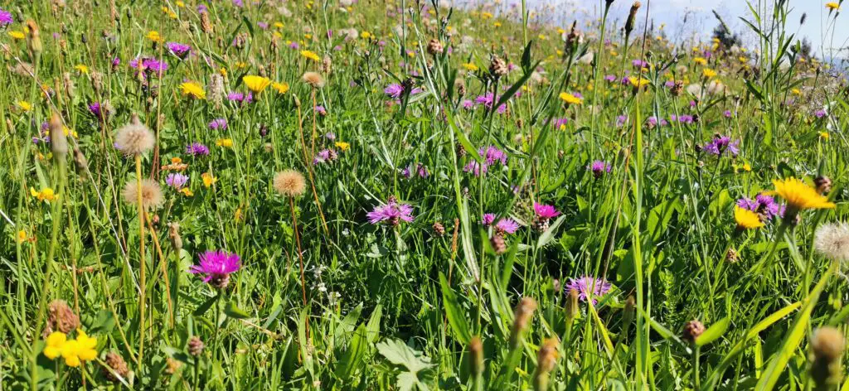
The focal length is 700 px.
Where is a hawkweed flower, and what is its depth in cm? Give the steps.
Location: (799, 197)
Endpoints: (773, 184), (833, 208)
Size in pixels = √((833 - 773)² + (208 - 184)²) = 65 px
Physical size ≈ 3.4 cm
Depth = focal length × physical size / size in pixels = 700 × 3.4 / 65 = 36.6 cm
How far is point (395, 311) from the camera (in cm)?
54.4
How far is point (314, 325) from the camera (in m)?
0.504
